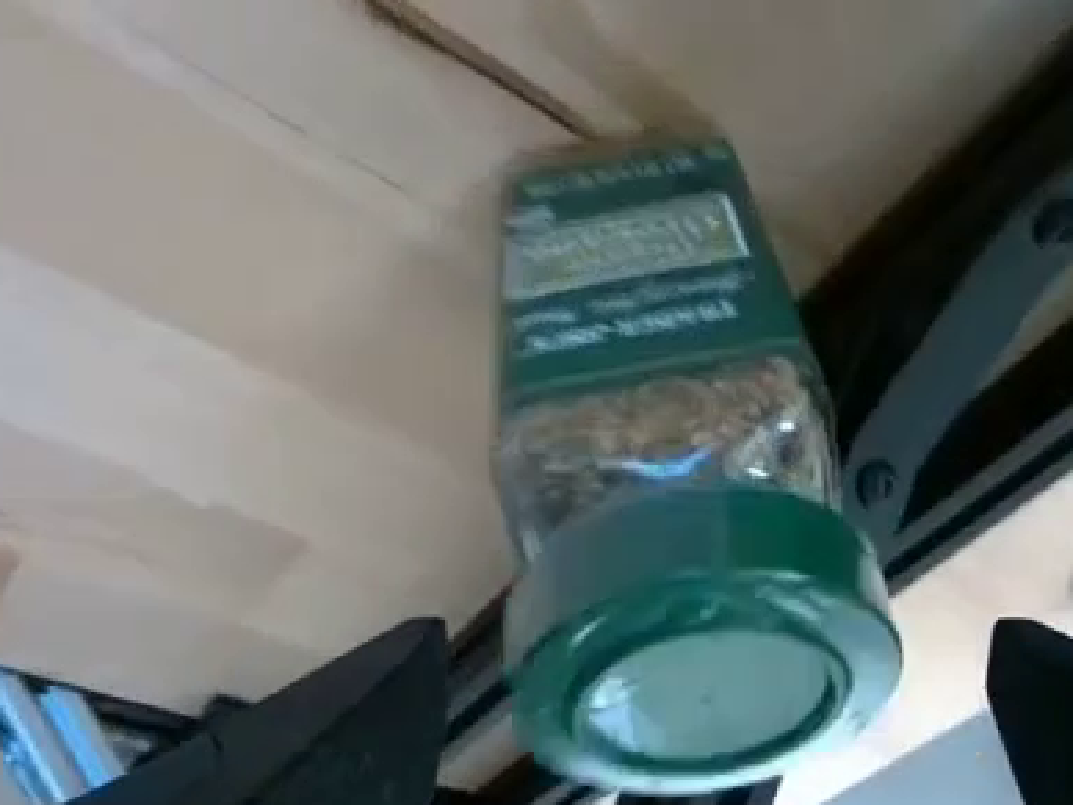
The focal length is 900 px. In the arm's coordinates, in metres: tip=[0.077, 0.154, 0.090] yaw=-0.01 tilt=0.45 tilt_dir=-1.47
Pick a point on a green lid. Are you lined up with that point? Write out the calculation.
Green lid: pixel (698, 632)
Where the gripper would land: (725, 653)
Offset right in the picture ≈ -0.005 m
Offset up in the picture ≈ 0.012 m
Picture right, in the arm's axes = (cos(yaw), sin(yaw)) = (cos(-0.01), sin(-0.01)) = (1.000, -0.010)
Picture up, in the arm's axes = (-sin(yaw), cos(yaw)) = (0.010, 1.000)
Move = offset right * picture right + offset up * picture up = -0.005 * (1.000, -0.010) + 0.012 * (0.010, 1.000) = (-0.005, 0.012) m
New position = tip + move = (0.077, 0.154) + (-0.005, 0.012) = (0.072, 0.166) m
Length of the move = sqrt((-0.005)^2 + 0.012^2) = 0.013 m
Lined up (within 0.02 m)? 0.013 < 0.02, so yes
